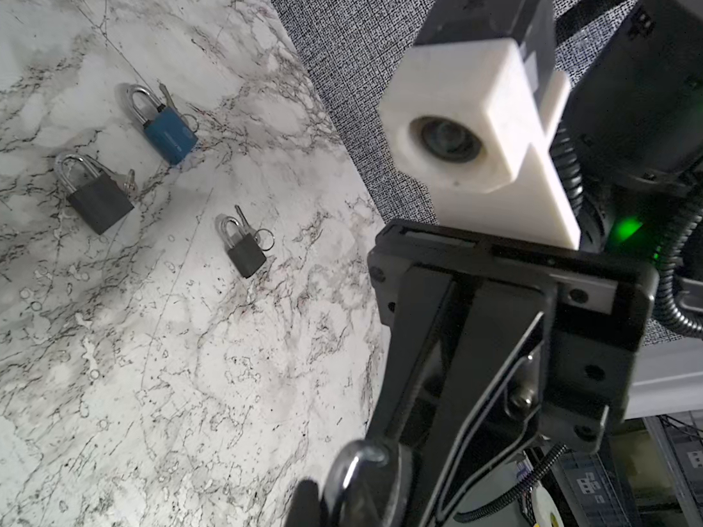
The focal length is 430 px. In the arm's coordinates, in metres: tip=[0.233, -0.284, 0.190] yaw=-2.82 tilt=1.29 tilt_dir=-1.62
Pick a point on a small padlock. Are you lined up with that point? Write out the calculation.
Small padlock: pixel (101, 204)
Where the gripper would land if lowered straight down: (323, 509)
Gap right in the image ≈ -0.013 m
Gap up in the image ≈ 0.178 m
Image right, in the arm's axes = (cos(yaw), sin(yaw)) = (cos(-2.82), sin(-2.82)) = (-0.949, -0.316)
Image up, in the arm's axes = (-sin(yaw), cos(yaw)) = (0.316, -0.949)
Move = gap right × image right + gap up × image up = -0.013 × (-0.949, -0.316) + 0.178 × (0.316, -0.949) = (0.069, -0.165) m
Goal = tip + move = (0.233, -0.284) + (0.069, -0.165) = (0.302, -0.449) m
Length of the move = √(0.069² + (-0.165)²) = 0.179 m
Lined up (within 0.02 m)? 0.179 ≥ 0.02, so no
